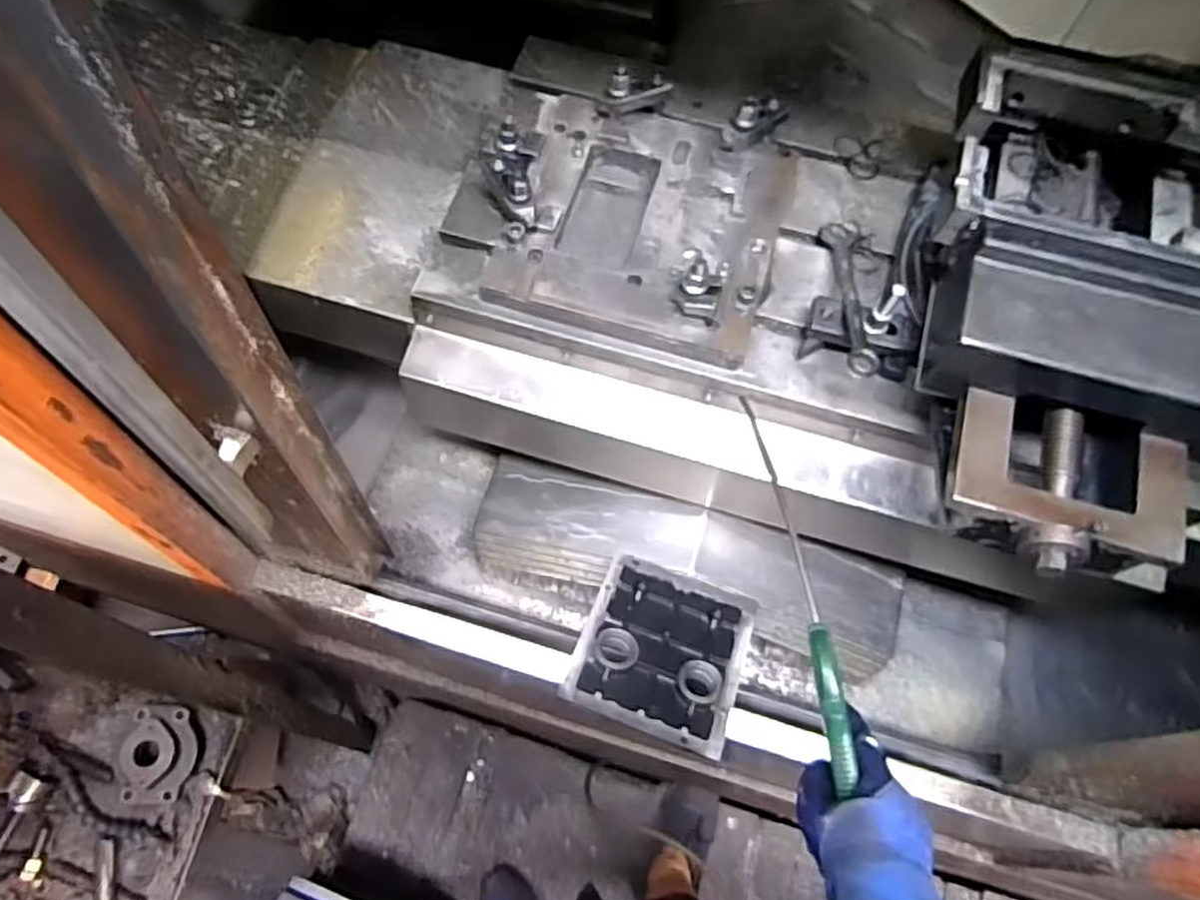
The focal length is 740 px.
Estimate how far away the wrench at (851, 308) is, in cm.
90.4
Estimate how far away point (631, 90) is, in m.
0.96
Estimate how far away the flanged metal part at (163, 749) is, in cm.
93.5
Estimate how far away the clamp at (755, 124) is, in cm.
96.9
